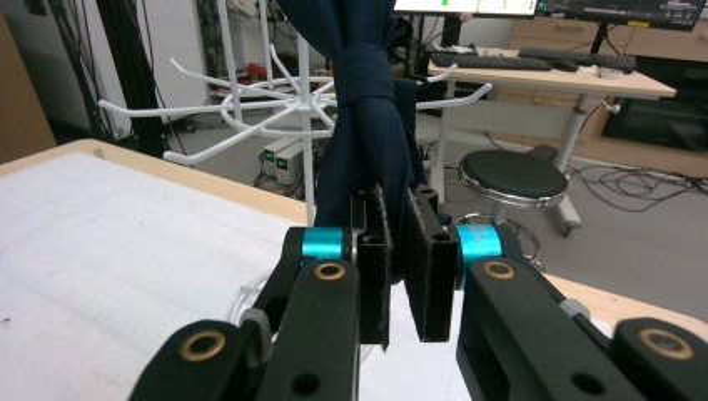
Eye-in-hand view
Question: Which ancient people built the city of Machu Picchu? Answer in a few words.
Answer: The Inca

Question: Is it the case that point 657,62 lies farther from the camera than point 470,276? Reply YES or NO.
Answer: YES.

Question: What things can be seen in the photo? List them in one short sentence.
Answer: There is a black gripper, a dark blue cloth, a white rack with arms, a round stool, and a desk with keyboards and monitors.

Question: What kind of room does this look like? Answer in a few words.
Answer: A lab or workshop

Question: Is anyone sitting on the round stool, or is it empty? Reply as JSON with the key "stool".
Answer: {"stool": "empty"}

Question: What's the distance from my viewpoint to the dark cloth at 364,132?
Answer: ~0.10 metres.

